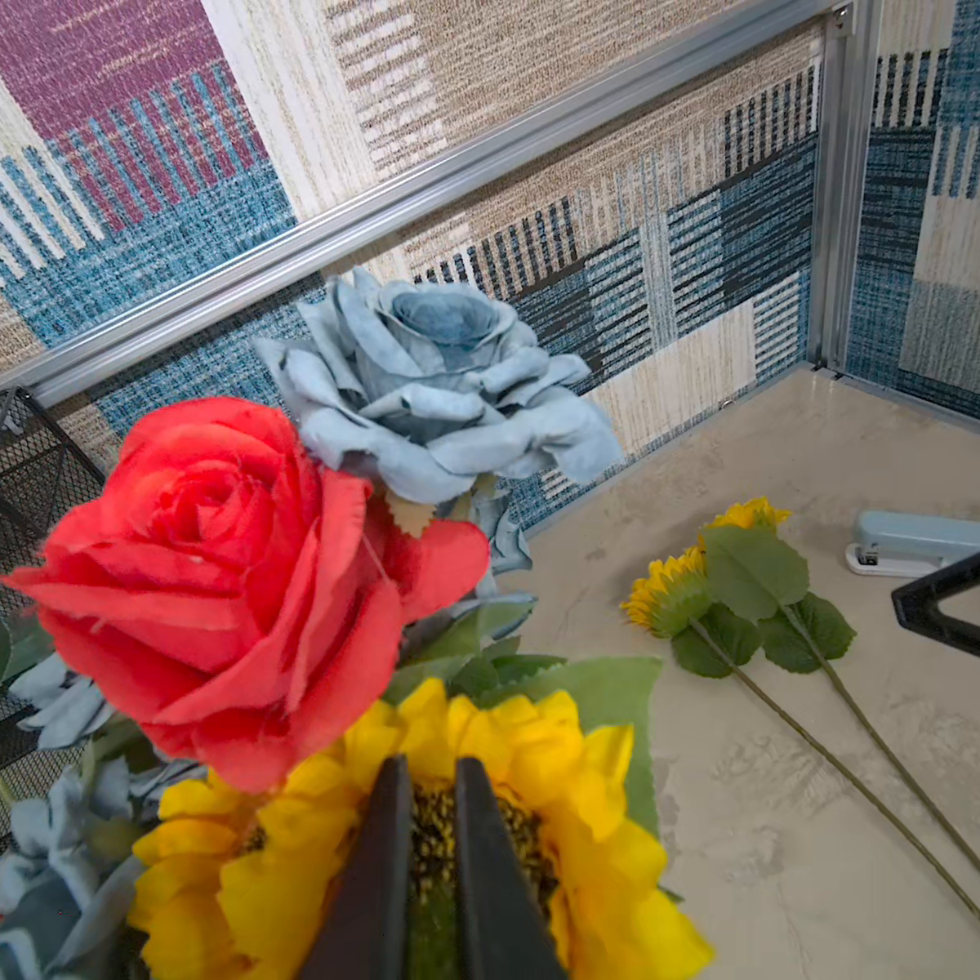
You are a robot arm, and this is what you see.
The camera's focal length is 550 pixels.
Would pushing the grey-blue rose at column 421, row 385 to the right, as seen from the camera, move it toward the sunflower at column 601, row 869? -> yes
To stack the red rose at column 231, row 586 on top of the sunflower, which way across the picture must the red rose at column 231, row 586 be moved, left or right? -> right
If your eyes travel down the frame, which of the red rose at column 231, row 586 or the grey-blue rose at column 421, row 385 is the final one they meet? -> the red rose
Which direction, right or left from the camera's perspective, does the grey-blue rose at column 421, row 385 travel if someone pushes it directly toward the red rose at column 231, row 586? -> left
Suppose the image is rotated 180 degrees. Which of the sunflower or the red rose at column 231, row 586 would end up nearer the top edge? -> the sunflower
